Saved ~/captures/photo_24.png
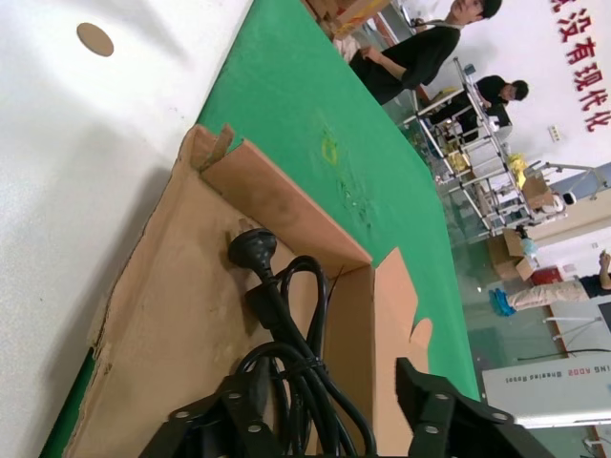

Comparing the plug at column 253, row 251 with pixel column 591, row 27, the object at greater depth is pixel column 591, row 27.
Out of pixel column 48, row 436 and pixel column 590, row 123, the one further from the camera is pixel column 590, row 123.
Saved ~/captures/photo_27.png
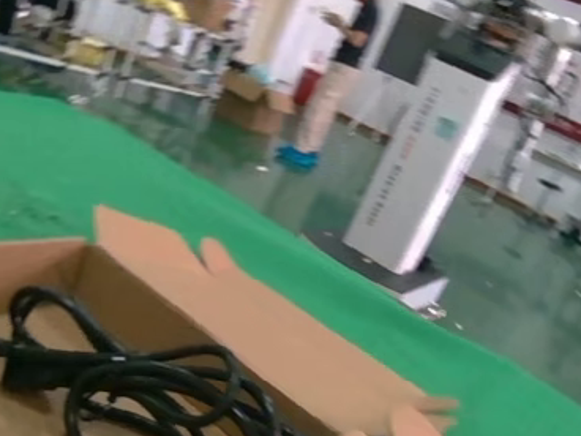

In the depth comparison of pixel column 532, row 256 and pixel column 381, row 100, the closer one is pixel column 532, row 256.
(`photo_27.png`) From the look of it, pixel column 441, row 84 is 7.9 ft from the camera.
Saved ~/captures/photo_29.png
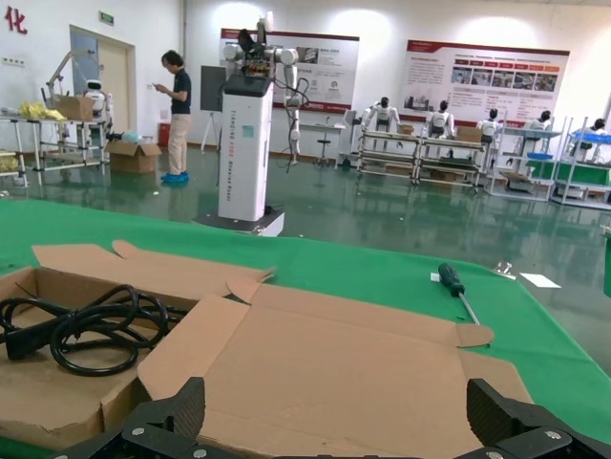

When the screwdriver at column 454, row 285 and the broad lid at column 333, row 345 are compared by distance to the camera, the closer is the broad lid.
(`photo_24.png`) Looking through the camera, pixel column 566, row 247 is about 19.2 ft away.
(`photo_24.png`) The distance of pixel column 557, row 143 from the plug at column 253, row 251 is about 20.3 ft.
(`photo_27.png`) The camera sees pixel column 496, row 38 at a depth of 8.1 ft.
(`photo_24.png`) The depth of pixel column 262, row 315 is 0.9 ft.
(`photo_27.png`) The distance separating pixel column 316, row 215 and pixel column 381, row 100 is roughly 10.3 ft.
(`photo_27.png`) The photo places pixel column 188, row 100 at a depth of 18.6 ft.
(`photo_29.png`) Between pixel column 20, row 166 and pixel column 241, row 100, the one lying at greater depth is pixel column 20, row 166.
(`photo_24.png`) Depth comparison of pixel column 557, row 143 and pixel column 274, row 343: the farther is pixel column 557, row 143.
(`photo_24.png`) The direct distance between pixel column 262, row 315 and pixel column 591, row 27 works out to 19.4 ft.
